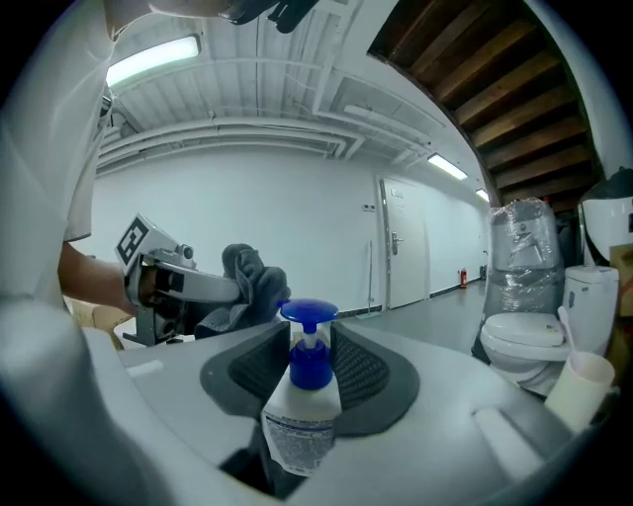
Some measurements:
How far is the spot at (257, 127) from me, looking through this camera?
5 feet

Would the cloth seen at (252, 282) be more than 0.2 feet from the camera in this shot?
Yep

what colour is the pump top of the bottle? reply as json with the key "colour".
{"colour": "blue"}

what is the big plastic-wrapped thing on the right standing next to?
it's next to a white toilet.

How far is the spot at (337, 117) from me, looking through this camera?
4 feet

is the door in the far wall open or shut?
the door is shut.

